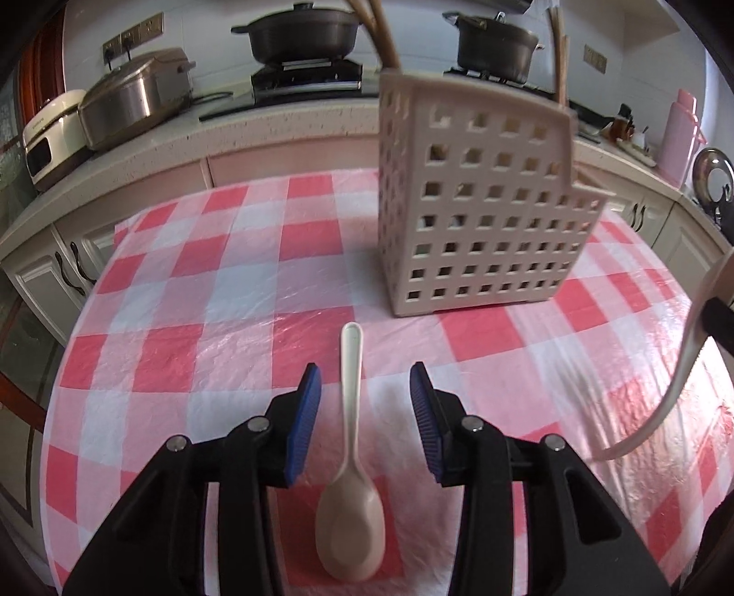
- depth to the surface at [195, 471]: 0.06 m.
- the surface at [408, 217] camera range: 0.13 m.
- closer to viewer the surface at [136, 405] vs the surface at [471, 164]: The surface at [471, 164].
